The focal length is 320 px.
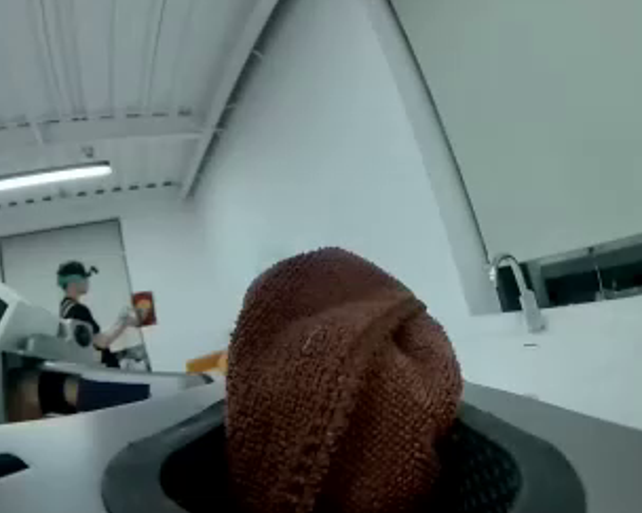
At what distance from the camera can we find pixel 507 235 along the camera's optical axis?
1.035 metres

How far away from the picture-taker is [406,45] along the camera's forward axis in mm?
1188

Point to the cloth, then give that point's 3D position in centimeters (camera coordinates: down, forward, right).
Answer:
[341,402], at (3.1, 6.5, 0.4)

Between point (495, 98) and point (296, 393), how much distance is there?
122.2cm

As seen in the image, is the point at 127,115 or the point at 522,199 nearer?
the point at 522,199

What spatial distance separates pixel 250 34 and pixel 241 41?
0.076 meters

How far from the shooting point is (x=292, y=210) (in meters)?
1.956

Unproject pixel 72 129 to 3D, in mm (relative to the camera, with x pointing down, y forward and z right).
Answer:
(-1049, 2272, -2192)

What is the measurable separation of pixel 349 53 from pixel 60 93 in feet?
7.478

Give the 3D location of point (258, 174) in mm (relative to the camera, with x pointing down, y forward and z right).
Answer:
(-604, 2285, -465)

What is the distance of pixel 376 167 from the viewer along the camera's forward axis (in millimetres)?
1299

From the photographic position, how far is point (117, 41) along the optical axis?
5.441 feet

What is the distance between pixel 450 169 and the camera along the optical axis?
1150 mm

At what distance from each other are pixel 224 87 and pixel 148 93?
2.318 feet

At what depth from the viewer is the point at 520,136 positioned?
2.973 feet

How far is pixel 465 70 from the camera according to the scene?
1.014 meters

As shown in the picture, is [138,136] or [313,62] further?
[138,136]
